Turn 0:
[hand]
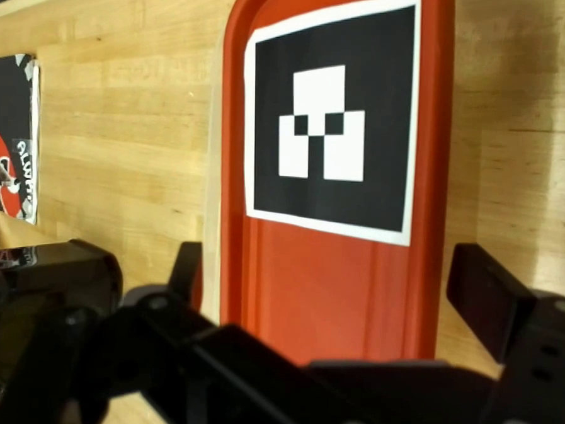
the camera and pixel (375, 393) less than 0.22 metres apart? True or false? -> True
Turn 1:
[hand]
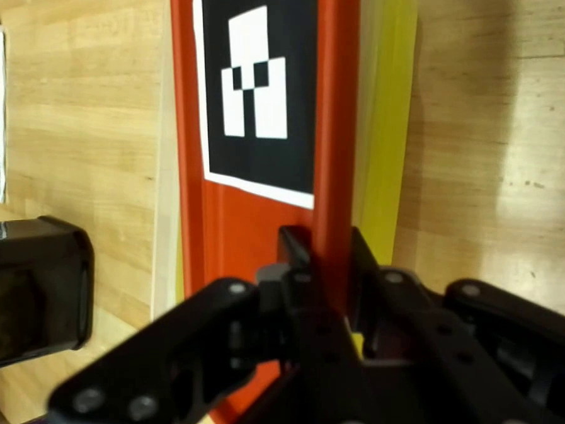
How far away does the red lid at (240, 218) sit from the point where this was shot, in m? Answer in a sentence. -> The red lid at (240, 218) lies at roughly 0.202 metres from the camera.
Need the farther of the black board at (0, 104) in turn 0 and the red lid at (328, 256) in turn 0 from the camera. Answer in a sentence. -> Of the black board at (0, 104) in turn 0 and the red lid at (328, 256) in turn 0, the more remote from the camera is the black board.
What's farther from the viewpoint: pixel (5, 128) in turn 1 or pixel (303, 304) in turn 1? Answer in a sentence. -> Comparing pixel (5, 128) in turn 1 with pixel (303, 304) in turn 1, the object at greater depth is pixel (5, 128) in turn 1.
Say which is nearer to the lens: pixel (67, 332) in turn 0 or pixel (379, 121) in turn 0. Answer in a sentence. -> Looking at pixel (67, 332) in turn 0 and pixel (379, 121) in turn 0, the camera sits closer to pixel (67, 332) in turn 0.
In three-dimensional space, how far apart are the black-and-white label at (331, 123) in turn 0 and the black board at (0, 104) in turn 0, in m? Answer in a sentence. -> A straight line from the black-and-white label at (331, 123) in turn 0 to the black board at (0, 104) in turn 0 would be 0.602 metres long.
